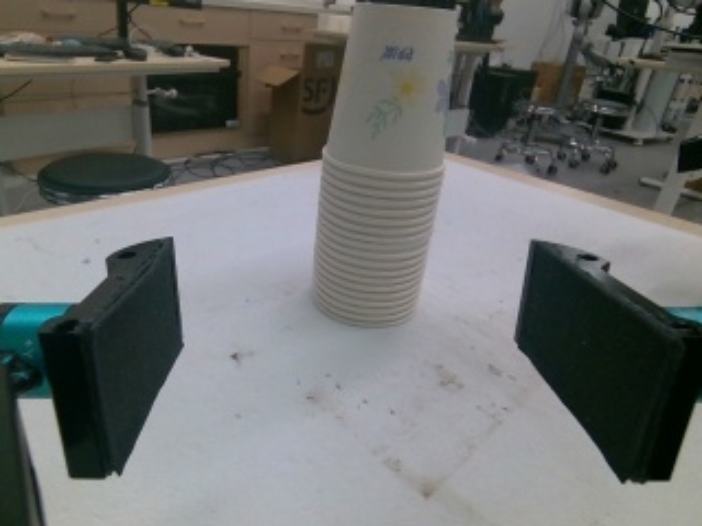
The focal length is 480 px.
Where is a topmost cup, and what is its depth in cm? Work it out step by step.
Position in the image: (393, 93)
Endpoints: (341, 82), (448, 93)
Size in pixels = √((448 − 341)² + (93 − 82)²) = 108 px
True size ≈ 5.6 cm
Depth = focal length × true size / size in pixels = 480 × 5.6 / 108 = 24.9 cm
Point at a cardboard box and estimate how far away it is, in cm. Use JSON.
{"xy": [301, 86], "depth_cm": 255.3}
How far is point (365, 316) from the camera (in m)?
0.294
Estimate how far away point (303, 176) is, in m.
0.557
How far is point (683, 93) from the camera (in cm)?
443.2
